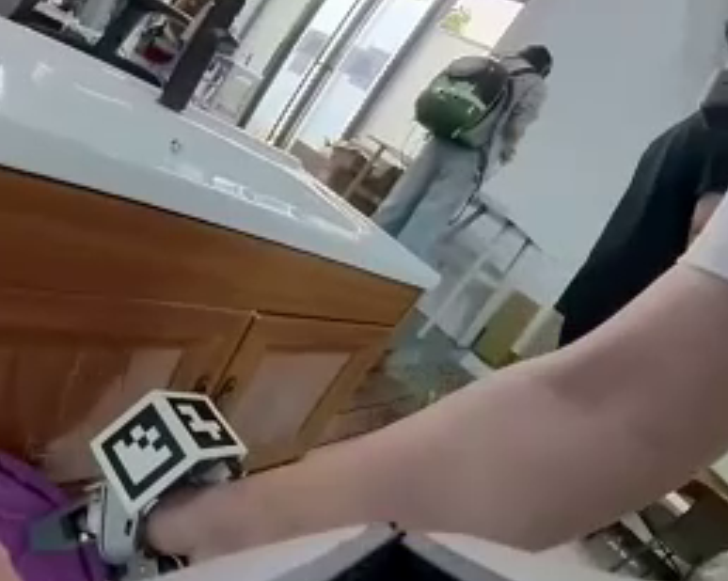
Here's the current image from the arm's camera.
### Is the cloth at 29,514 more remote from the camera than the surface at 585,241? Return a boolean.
false

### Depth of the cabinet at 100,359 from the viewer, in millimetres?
The depth is 320 millimetres.

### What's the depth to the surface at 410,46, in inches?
Roughly 152.9 inches from the viewpoint.

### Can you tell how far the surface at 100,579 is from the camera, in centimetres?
About 26.9 centimetres from the camera.

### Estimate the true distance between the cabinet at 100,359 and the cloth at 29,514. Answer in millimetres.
Best guess: 143 millimetres.

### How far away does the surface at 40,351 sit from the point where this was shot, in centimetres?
27.6 centimetres or so.

